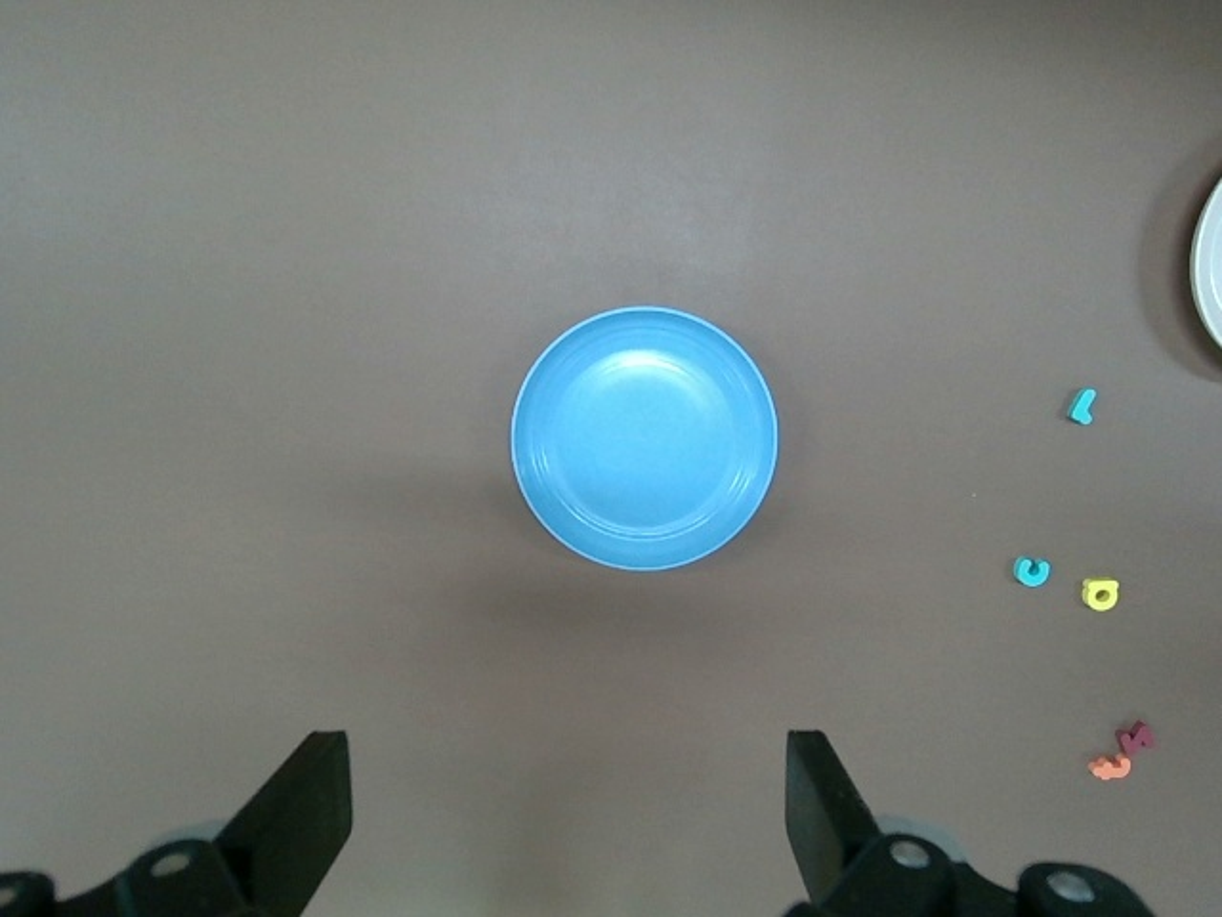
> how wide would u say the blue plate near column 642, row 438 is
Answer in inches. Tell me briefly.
Looks like 7.7 in.
